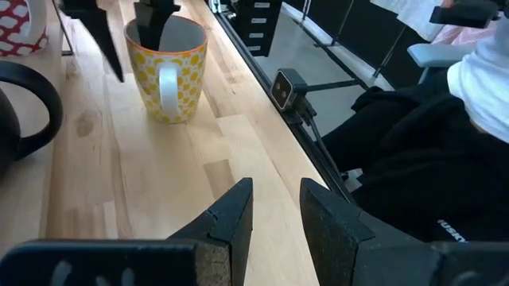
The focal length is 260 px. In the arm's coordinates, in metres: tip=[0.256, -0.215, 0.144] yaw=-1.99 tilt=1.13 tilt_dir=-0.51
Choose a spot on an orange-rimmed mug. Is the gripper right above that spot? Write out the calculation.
Orange-rimmed mug: pixel (169, 68)
Spot straight below the gripper: below the image
Offset right in the image ≈ -0.089 m
Offset up in the image ≈ 0.168 m
Image right, in the arm's axes = (cos(yaw), sin(yaw)) = (cos(-1.99), sin(-1.99)) = (-0.407, -0.913)
Image up, in the arm's axes = (-sin(yaw), cos(yaw)) = (0.913, -0.407)
Move = offset right × image right + offset up × image up = -0.089 × (-0.407, -0.913) + 0.168 × (0.913, -0.407) = (0.190, 0.013) m
Goal = tip + move = (0.256, -0.215) + (0.190, 0.013) = (0.446, -0.202) m
Length of the move = √(0.190² + 0.013²) = 0.190 m
Lined up (within 0.02 m)? 0.190 ≥ 0.02, so no
